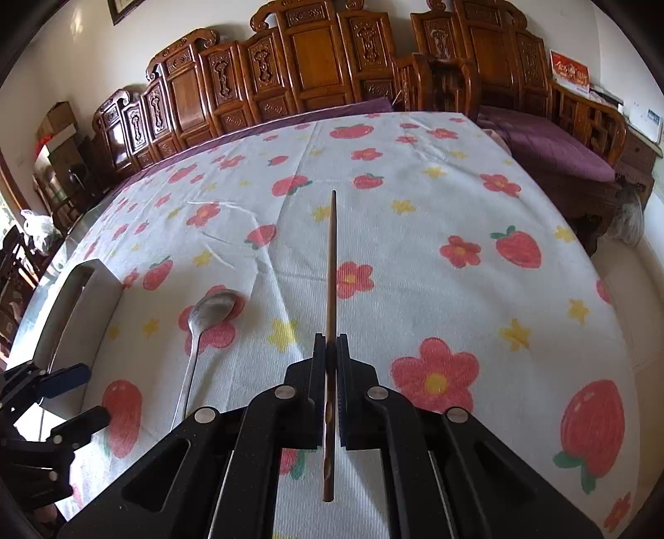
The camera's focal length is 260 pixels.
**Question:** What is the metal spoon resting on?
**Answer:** The spoon is resting on the tablecloth covering the table.

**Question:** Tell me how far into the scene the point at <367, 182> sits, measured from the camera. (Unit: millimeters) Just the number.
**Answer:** 279

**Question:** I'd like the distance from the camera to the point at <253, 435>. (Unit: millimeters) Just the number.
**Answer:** 58

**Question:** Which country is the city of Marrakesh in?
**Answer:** Morocco

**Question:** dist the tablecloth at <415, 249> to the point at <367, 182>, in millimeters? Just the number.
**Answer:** 120

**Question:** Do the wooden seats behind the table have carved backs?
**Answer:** Yes, the wooden backs have carved decorations.

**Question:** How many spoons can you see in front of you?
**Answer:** One spoon

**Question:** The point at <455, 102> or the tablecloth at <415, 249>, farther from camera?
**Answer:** point at <455, 102>

